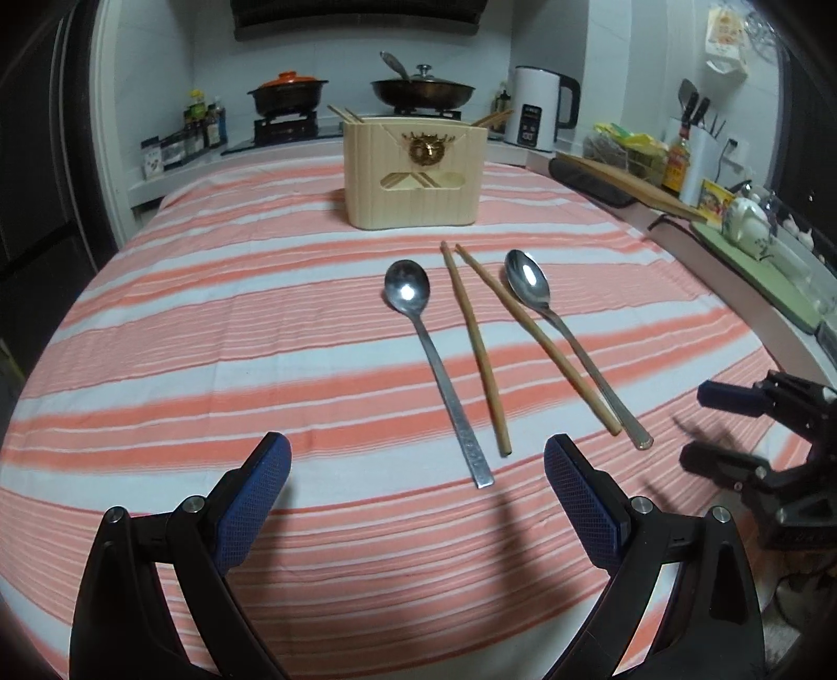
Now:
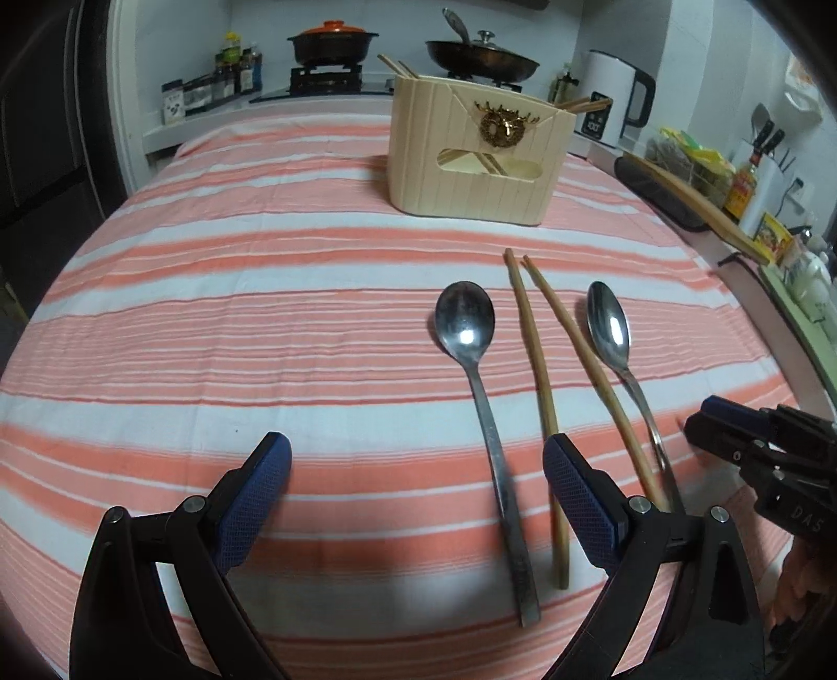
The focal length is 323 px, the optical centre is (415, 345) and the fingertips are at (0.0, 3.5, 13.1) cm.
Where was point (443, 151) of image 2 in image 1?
[386, 176]
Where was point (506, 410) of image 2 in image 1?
[443, 338]
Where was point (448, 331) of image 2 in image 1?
[394, 293]
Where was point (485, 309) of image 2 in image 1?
[420, 275]
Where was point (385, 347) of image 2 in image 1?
[352, 311]
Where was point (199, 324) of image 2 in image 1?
[211, 317]
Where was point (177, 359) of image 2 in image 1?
[196, 339]
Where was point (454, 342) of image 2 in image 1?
[399, 299]
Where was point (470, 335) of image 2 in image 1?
[410, 293]
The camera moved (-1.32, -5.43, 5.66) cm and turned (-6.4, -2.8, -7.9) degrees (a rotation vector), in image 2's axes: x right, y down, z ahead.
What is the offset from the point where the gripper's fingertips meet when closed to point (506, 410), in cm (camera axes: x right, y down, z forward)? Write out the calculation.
In image 1: (443, 338)
Lens distortion: small
Without the rotation = (443, 338) rotated by (6.4, 2.8, 7.9) degrees = (462, 307)
Disparity in y = 307 - 410 = -103 px
Pixels from centre = 307 - 345 = -38 px
Depth = (focal length · move down - pixels from centre · move ahead) / disparity = (323 · (-5.43) - (-38) · 5.66) / (-103) = (-1753.89 - (-215.08)) / (-103) = -1538.81 / (-103) = 14.9 cm
Right of the camera ≈ 4.4 cm
Down from the camera ≈ 3.2 cm
From the fingertips = (right, down, depth) - fingertips = (4.4, 3.2, 14.9) - (0.0, 3.5, 13.1) = (4.4, -0.3, 1.8) cm
Between the fingers? no
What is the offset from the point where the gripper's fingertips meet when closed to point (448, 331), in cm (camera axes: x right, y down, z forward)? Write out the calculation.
In image 1: (394, 293)
Lens distortion: small
Without the rotation = (394, 293) rotated by (6.4, 2.8, 7.9) degrees = (419, 254)
Disparity in y = 254 - 331 = -77 px
Pixels from centre = 254 - 345 = -91 px
Depth = (focal length · move down - pixels from centre · move ahead) / disparity = (323 · (-5.43) - (-91) · 5.66) / (-77) = (-1753.89 - (-515.06)) / (-77) = -1238.83 / (-77) = 16.1 cm
Right of the camera = (x - centre x) · depth / focal length = (448 - 415) · 16.1 / 323 = 1.6 cm
Down from the camera = (y - centre y) · depth / focal length = (331 - 345) · 16.1 / 323 = -0.7 cm
From the fingertips = (right, down, depth) - fingertips = (1.6, -0.7, 16.1) - (0.0, 3.5, 13.1) = (1.6, -4.2, 3.0) cm
Between the fingers? no
